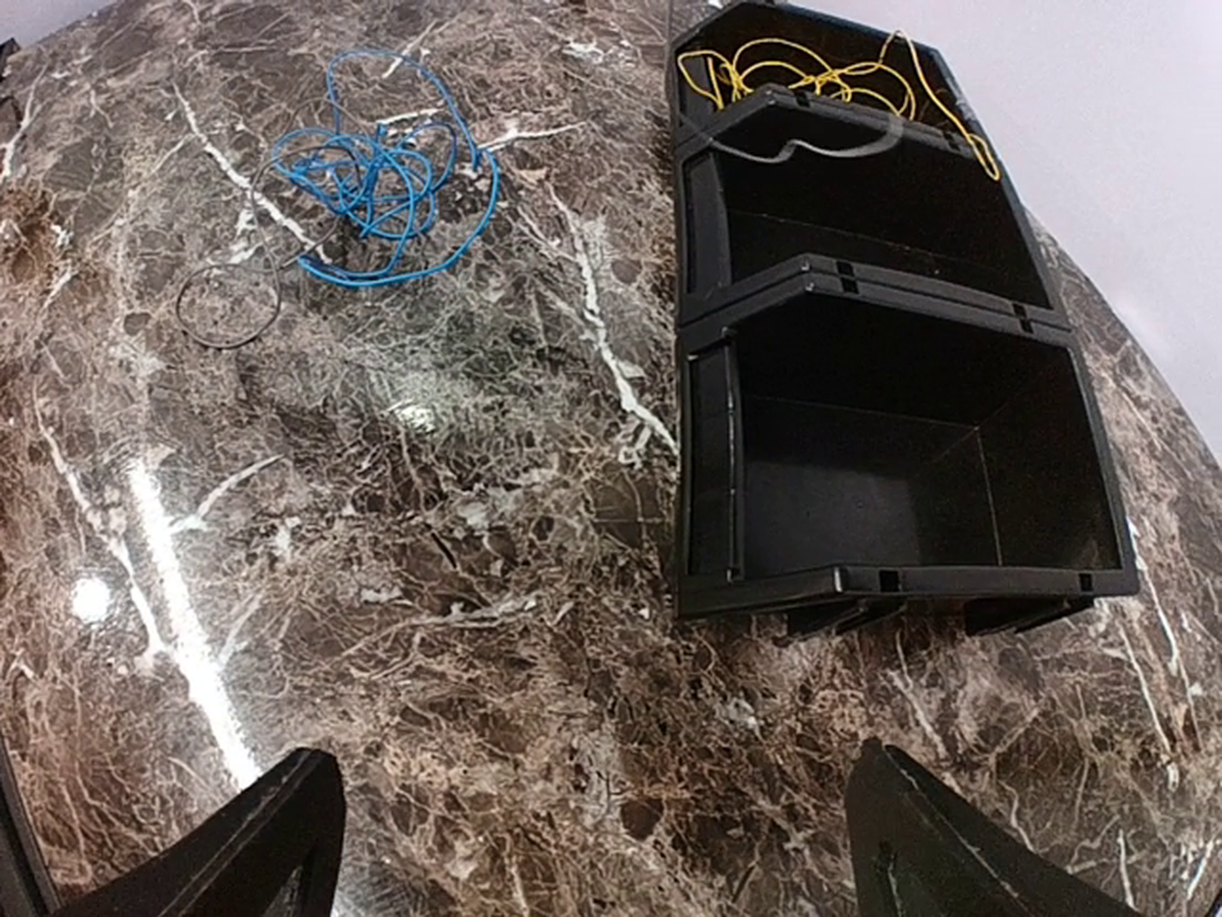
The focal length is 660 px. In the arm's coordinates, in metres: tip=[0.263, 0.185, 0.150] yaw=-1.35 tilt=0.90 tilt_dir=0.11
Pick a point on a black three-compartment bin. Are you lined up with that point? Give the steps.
Black three-compartment bin: at (898, 444)
Spot straight below the gripper: (545, 768)
Offset right in the image ≈ 0.165 m
Offset up in the image ≈ 0.137 m
Image right, in the arm's axes = (cos(yaw), sin(yaw)) = (cos(-1.35), sin(-1.35)) = (0.219, -0.976)
Image up, in the arm's axes = (-sin(yaw), cos(yaw)) = (0.976, 0.219)
Move = offset right × image right + offset up × image up = 0.165 × (0.219, -0.976) + 0.137 × (0.976, 0.219) = (0.170, -0.131) m
New position = tip + move = (0.263, 0.185) + (0.170, -0.131) = (0.433, 0.054) m
Length of the move = √(0.170² + (-0.131)²) = 0.215 m
Lined up (within 0.02 m)? 0.215 ≥ 0.02, so no
